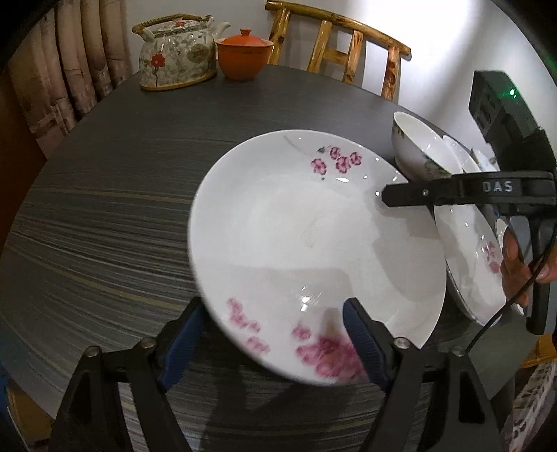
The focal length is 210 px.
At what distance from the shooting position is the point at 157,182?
157mm

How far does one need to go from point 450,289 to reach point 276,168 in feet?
0.599

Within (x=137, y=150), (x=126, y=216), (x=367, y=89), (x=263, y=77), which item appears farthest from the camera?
(x=367, y=89)

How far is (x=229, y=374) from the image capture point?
0.106m

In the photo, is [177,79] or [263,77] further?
[263,77]

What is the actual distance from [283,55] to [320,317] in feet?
2.229

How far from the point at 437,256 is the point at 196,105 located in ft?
1.007

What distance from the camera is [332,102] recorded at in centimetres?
28.4

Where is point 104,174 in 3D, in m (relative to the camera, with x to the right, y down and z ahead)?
(-0.168, -0.063, 0.152)

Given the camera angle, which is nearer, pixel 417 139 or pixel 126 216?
pixel 126 216

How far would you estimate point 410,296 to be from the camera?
0.132 metres

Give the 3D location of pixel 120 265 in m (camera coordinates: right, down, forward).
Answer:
(-0.109, 0.019, 0.121)

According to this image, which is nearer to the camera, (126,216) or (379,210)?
(126,216)

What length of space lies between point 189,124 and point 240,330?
8.51 inches

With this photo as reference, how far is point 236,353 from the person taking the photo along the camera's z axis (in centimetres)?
11.3

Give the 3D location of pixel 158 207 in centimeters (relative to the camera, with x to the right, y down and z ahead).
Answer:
(-9.1, -2.4, 14.7)

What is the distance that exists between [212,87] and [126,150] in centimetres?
16.8

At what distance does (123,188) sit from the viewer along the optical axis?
0.148 metres

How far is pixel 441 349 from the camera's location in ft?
0.427

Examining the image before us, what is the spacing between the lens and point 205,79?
0.258m

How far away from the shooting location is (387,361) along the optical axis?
61 mm

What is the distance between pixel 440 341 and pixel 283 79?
1.409 feet

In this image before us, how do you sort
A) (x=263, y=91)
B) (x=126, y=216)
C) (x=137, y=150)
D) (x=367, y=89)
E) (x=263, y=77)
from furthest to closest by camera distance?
(x=367, y=89), (x=263, y=77), (x=263, y=91), (x=137, y=150), (x=126, y=216)
